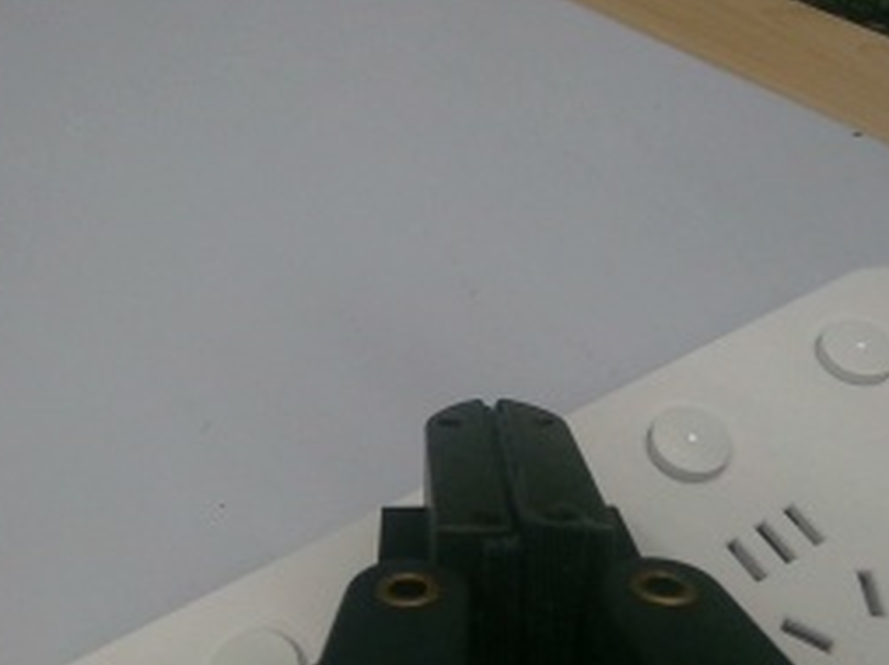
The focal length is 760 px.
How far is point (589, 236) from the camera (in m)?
0.219
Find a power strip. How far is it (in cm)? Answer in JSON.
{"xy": [866, 460], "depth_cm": 13.6}
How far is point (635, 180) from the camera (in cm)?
23.2
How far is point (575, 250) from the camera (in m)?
0.216
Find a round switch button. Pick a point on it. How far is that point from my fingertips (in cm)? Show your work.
Where the fingertips would meet: pixel (468, 460), depth ~ 11.2 cm
Round switch button: pixel (691, 446), depth ~ 13.7 cm
Ahead = object depth - fingertip depth = 13.7 - 11.2 = 2.5 cm
Right of the fingertips ~ 4.2 cm
Down from the fingertips ~ -0.1 cm
Straight-line distance = sqrt(ahead**2 + right**2 + down**2) = sqrt(2.5**2 + 4.2**2 + (-0.1)**2) = 4.9 cm
